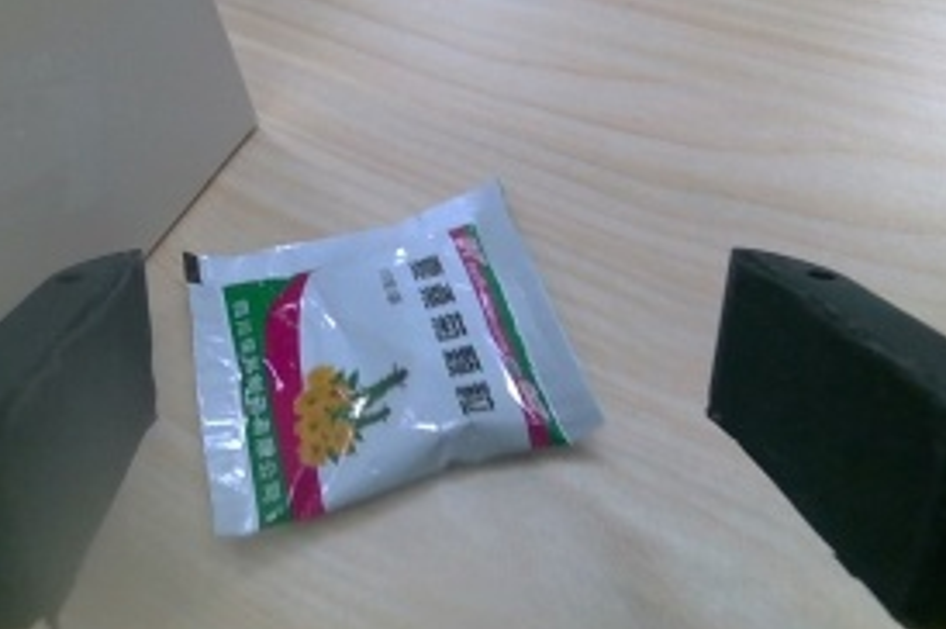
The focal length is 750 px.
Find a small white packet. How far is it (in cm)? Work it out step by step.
Pixel: (388, 364)
Opposite edges: (198, 400), (554, 314)
Size in pixels = sqrt((554 - 198)**2 + (400 - 314)**2) = 366 px
Physical size ~ 8.2 cm
Distance from the camera = focal length * physical size / size in pixels = 750 * 8.2 / 366 = 16.8 cm
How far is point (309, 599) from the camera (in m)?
0.15
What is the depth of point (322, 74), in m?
0.23
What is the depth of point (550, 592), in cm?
14.0
